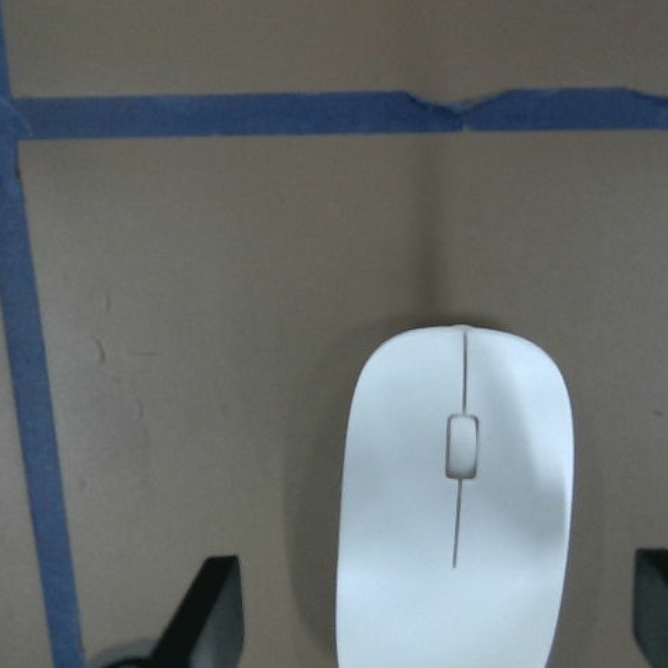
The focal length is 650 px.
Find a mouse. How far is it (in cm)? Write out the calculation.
Position in the image: (458, 462)
Endpoints: (342, 493), (571, 504)
Span in pixels = √((571 − 342)² + (504 − 493)²) = 229 px
Real span ≈ 6.0 cm
Depth = focal length × real span ÷ span in pixels = 650 × 6.0 ÷ 229 = 17.0 cm
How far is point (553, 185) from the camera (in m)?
0.165
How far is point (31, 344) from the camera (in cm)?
17.5
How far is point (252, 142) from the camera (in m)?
0.163
